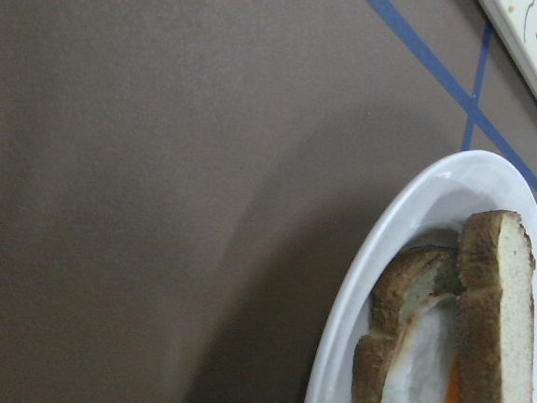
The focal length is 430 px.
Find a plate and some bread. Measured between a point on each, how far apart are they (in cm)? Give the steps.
Plate: at (469, 182), depth ≈ 19.1 cm
Bread: at (419, 272), depth ≈ 17.8 cm
Gap in the image plane ≈ 4.6 cm
Depth gap = 19.1 - 17.8 = 1.3 cm
Total distance = √(gap in the image plane² + depth gap²) = √(4.6² + 1.3²) = 4.8 cm
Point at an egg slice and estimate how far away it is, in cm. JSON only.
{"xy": [419, 400], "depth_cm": 17.2}
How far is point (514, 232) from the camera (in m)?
0.201
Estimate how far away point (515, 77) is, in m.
0.295
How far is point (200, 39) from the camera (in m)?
0.125
